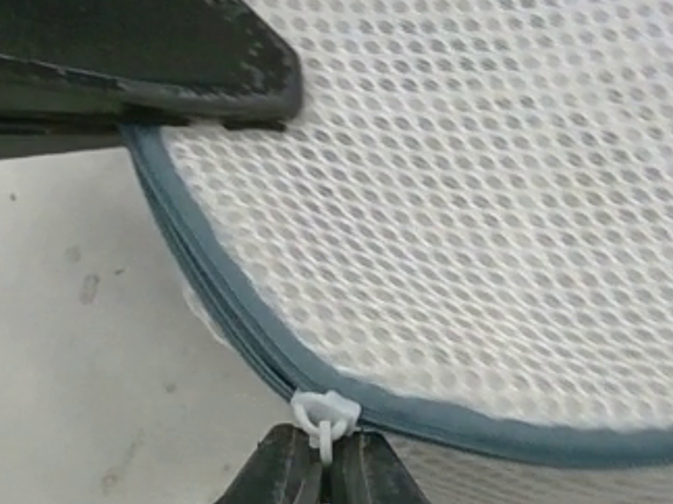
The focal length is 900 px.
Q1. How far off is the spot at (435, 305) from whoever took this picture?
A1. 14.7 centimeters

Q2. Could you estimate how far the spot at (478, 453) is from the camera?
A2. 13.6 centimeters

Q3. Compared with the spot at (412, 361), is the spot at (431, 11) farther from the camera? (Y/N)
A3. Y

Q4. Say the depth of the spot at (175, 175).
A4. 15.7 centimeters

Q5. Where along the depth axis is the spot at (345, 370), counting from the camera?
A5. 14.0 centimeters

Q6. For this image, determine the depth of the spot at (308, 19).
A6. 16.9 centimeters

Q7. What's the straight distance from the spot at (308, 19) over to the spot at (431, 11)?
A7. 2.2 centimeters

